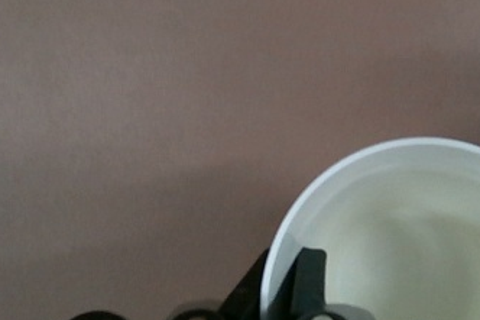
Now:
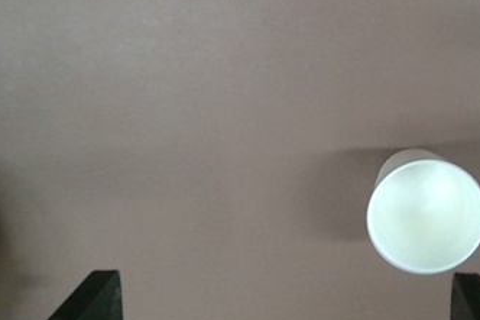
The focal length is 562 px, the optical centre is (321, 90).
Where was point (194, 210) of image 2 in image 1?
out of view
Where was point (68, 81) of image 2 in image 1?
out of view
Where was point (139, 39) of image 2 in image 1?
out of view
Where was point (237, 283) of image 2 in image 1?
out of view
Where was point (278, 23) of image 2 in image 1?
out of view
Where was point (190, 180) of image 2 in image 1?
out of view
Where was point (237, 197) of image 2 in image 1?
out of view
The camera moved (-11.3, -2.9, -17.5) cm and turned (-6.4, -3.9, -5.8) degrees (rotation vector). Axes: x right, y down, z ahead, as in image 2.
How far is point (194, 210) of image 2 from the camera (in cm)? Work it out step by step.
In image 1: out of view, so can't triangulate
Estimated depth ≈ 46.2 cm
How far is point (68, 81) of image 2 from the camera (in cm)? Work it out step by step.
In image 1: out of view, so can't triangulate
Estimated depth ≈ 45.5 cm
